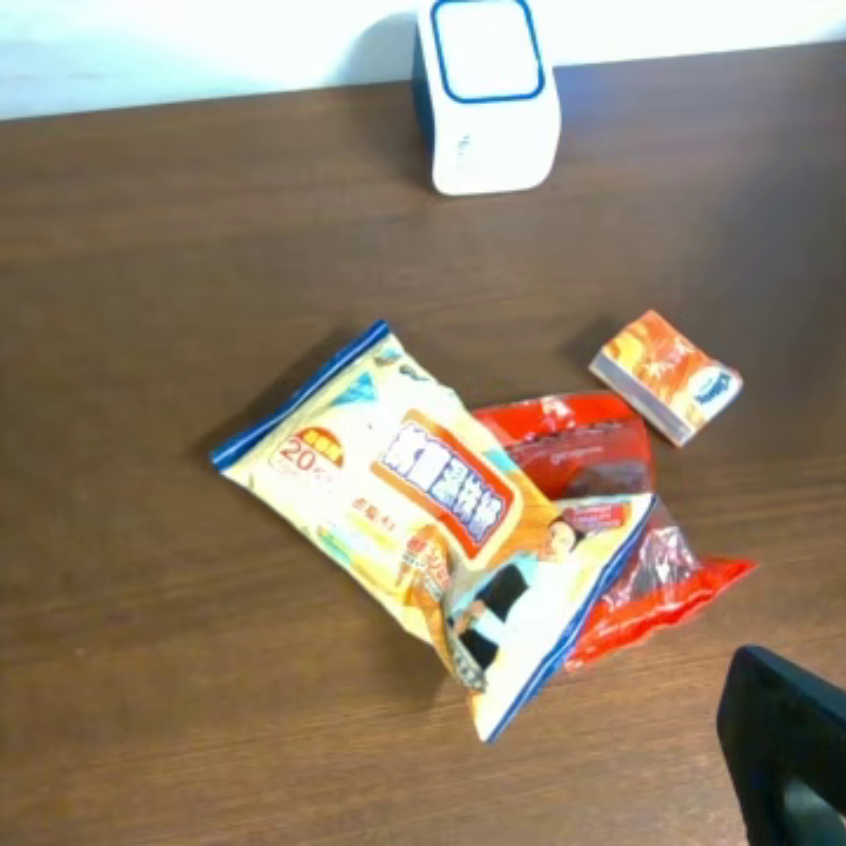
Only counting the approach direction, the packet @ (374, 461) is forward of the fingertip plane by 284 mm.
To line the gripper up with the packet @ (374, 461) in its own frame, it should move 12 mm right and 123 mm down.
